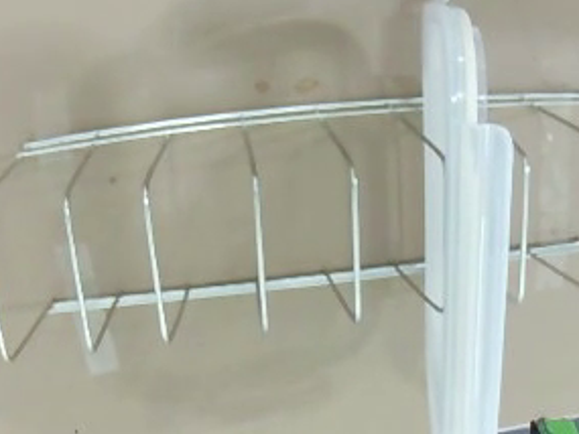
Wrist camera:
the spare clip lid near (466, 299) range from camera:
234 mm
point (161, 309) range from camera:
393 mm
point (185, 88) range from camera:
364 mm
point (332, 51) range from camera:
367 mm
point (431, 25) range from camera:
250 mm
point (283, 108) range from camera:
369 mm
